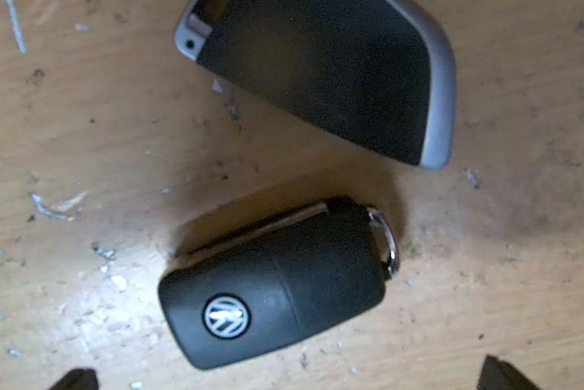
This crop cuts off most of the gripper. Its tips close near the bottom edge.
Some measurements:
Straight-line range from the fingertips to the black car key at <294, 274>: 2.6 cm.
Straight-line range from the fingertips to the round silver logo at <225, 314>: 2.5 cm.
